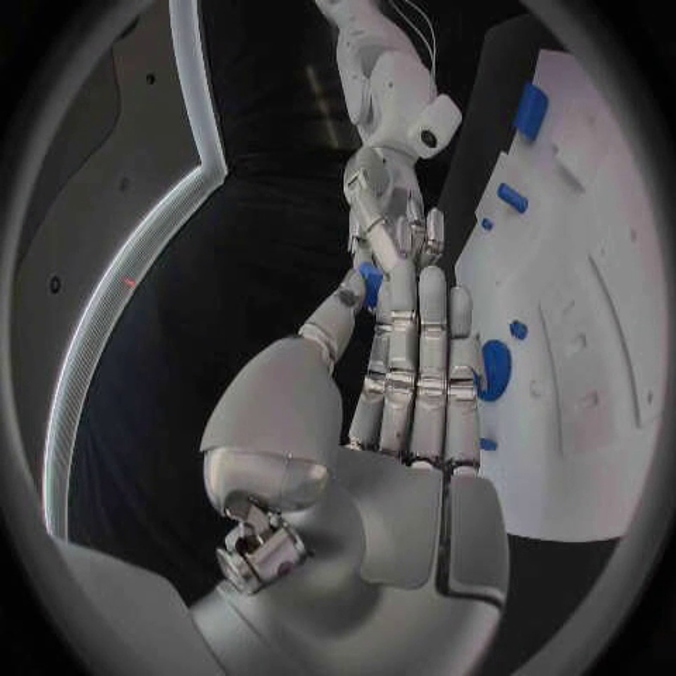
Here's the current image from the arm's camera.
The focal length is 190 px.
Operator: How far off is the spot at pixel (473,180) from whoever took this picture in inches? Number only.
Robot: 11.4
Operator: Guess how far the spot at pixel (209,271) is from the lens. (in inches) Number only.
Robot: 34.6
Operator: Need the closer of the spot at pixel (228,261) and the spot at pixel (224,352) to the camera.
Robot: spot at pixel (224,352)
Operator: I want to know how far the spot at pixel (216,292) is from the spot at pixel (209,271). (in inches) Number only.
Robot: 6.2
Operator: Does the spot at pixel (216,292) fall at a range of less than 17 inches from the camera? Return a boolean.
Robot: False
